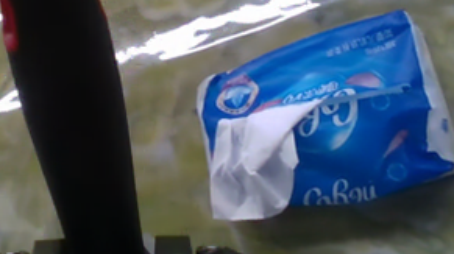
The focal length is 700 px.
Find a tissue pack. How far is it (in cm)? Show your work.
Position in the image: (328, 130)
Endpoints: (210, 155), (439, 89)
Size in the image = √((439 − 210)² + (155 − 89)²) = 238 px
Actual size ≈ 14.0 cm
Distance = focal length × actual size / size in the image = 700 × 14.0 / 238 = 41.2 cm
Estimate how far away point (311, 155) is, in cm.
42.1
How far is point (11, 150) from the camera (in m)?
0.605
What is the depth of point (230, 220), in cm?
44.2
